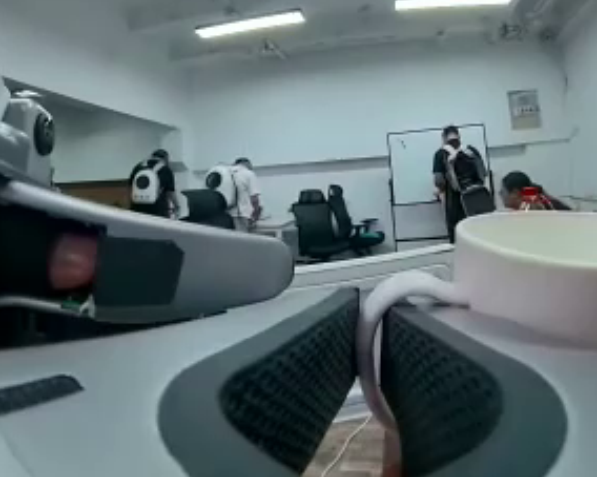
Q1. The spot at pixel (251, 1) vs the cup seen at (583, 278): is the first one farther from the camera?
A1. yes

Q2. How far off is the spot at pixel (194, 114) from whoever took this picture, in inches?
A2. About 186.4 inches from the camera.

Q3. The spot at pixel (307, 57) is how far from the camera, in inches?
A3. 159.8 inches from the camera.

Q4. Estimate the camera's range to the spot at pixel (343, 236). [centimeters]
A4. Roughly 404.9 centimeters.

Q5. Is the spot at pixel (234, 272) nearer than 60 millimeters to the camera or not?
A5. no

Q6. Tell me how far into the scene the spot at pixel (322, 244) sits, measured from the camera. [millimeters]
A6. It's roughly 3872 millimeters from the lens.

